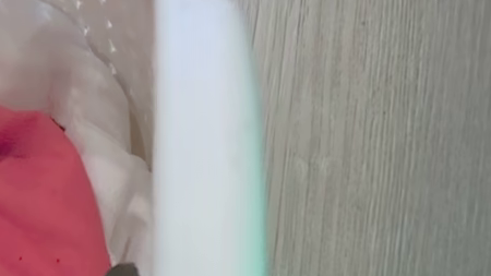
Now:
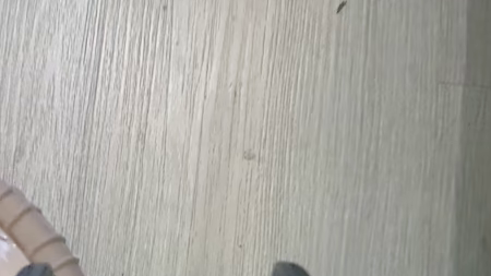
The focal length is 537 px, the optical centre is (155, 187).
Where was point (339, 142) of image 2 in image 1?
out of view
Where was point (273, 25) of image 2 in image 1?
out of view
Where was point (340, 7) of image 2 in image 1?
out of view
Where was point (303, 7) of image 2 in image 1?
out of view
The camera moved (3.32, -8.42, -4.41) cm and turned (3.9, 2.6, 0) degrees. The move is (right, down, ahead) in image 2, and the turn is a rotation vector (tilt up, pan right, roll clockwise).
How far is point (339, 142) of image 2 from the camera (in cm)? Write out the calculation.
Same point in image 1: out of view, so can't triangulate
Estimated depth ≈ 28.3 cm
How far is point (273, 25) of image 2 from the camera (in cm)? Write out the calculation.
Same point in image 1: out of view, so can't triangulate
Estimated depth ≈ 29.5 cm
